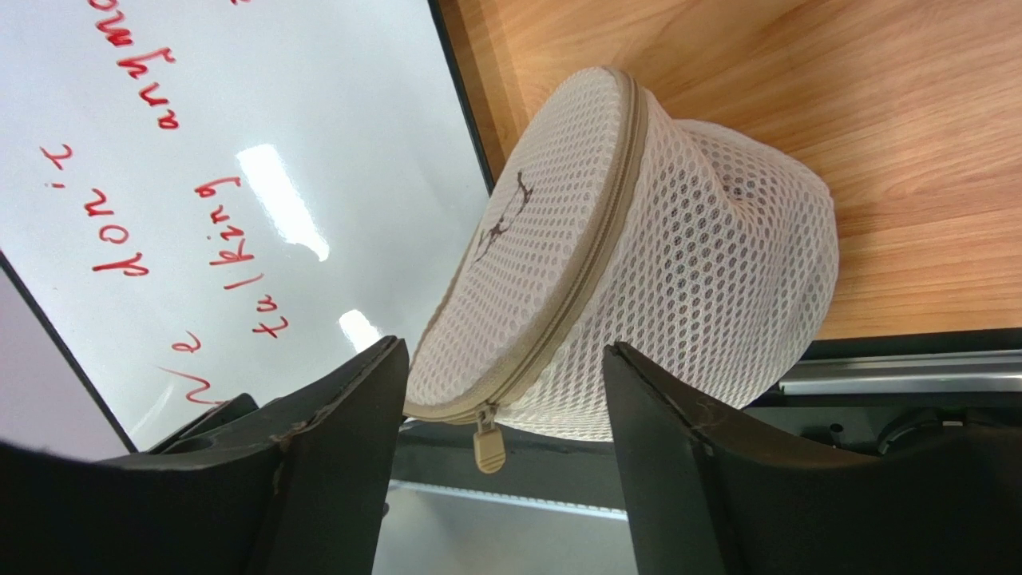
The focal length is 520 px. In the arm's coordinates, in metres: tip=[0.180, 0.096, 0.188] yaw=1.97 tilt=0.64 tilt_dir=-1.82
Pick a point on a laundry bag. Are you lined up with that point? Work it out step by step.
Laundry bag: at (655, 244)
Spot straight below the gripper: (519, 327)
Error right in the image ~ 0.029 m
Error up in the image ~ 0.023 m
Image right, in the arm's axes = (cos(yaw), sin(yaw)) = (cos(1.97), sin(1.97)) = (-0.389, 0.921)
Image up, in the arm's axes = (-sin(yaw), cos(yaw)) = (-0.921, -0.389)
Move = error right * image right + error up * image up = 0.029 * (-0.389, 0.921) + 0.023 * (-0.921, -0.389) = (-0.032, 0.018) m
Goal = tip + move = (0.180, 0.096) + (-0.032, 0.018) = (0.148, 0.114) m
Distance to move = sqrt((-0.032)**2 + 0.018**2) = 0.037 m
Lined up (within 0.02 m)? 0.037 >= 0.02, so no
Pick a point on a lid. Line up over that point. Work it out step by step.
Lid: at (544, 238)
Spot straight below the gripper: (519, 327)
Error right in the image ~ -0.006 m (measured parallel to the ground, though from here the point appears right of the landing spot)
Error up in the image ~ 0.018 m
Image right, in the arm's axes = (cos(yaw), sin(yaw)) = (cos(1.97), sin(1.97)) = (-0.389, 0.921)
Image up, in the arm's axes = (-sin(yaw), cos(yaw)) = (-0.921, -0.389)
Move = error right * image right + error up * image up = -0.006 * (-0.389, 0.921) + 0.018 * (-0.921, -0.389) = (-0.014, -0.013) m
Goal = tip + move = (0.180, 0.096) + (-0.014, -0.013) = (0.166, 0.083) m
Distance to move = sqrt((-0.014)**2 + (-0.013)**2) = 0.019 m
Lined up before the move (within 0.02 m)? 0.019 < 0.02, so yes
